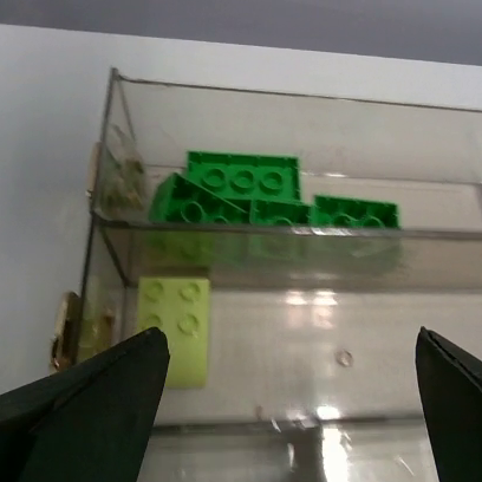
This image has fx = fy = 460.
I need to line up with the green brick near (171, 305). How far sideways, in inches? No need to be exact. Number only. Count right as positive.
-2
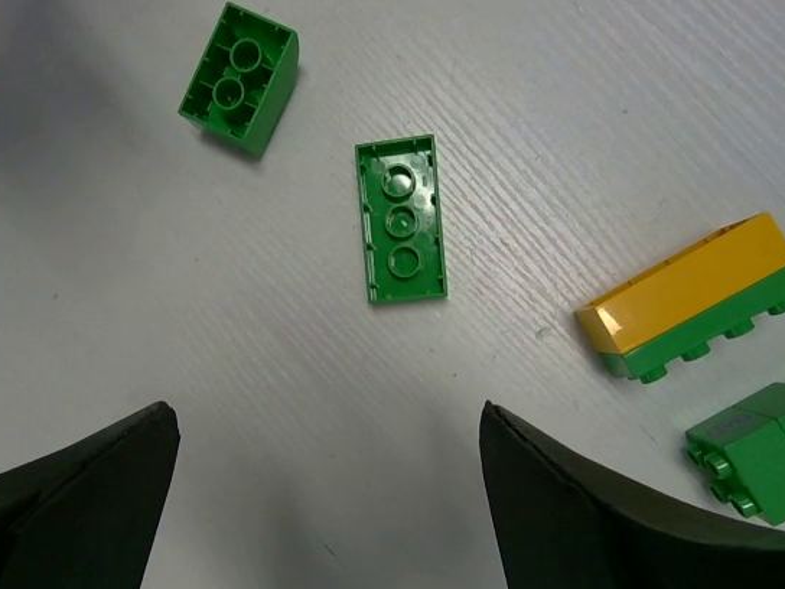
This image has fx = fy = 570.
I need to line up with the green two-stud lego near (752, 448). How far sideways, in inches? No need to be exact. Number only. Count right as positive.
+6
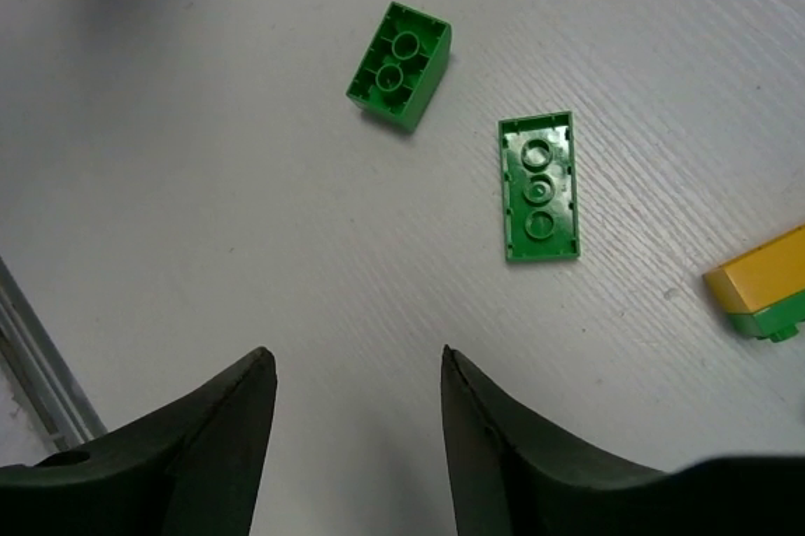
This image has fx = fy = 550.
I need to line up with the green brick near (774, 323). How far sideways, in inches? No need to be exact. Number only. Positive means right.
+6
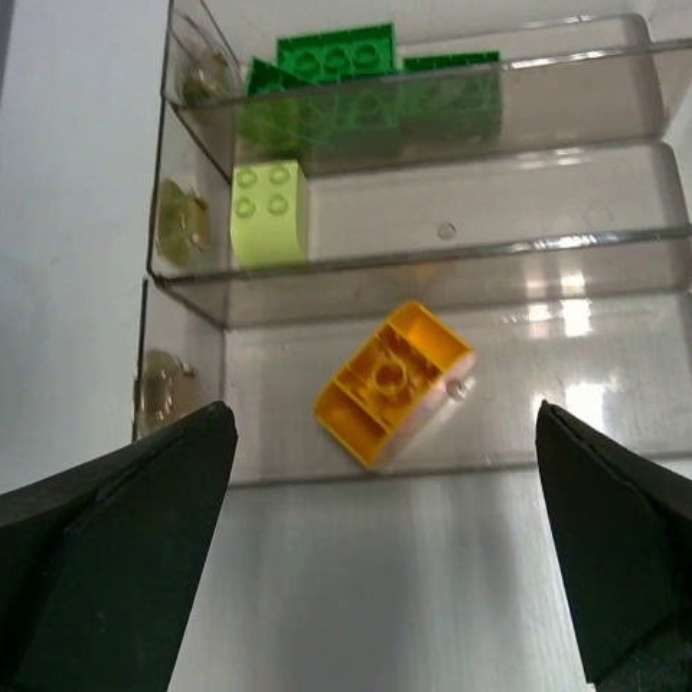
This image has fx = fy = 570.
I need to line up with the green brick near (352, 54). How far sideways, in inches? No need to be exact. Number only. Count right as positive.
-1
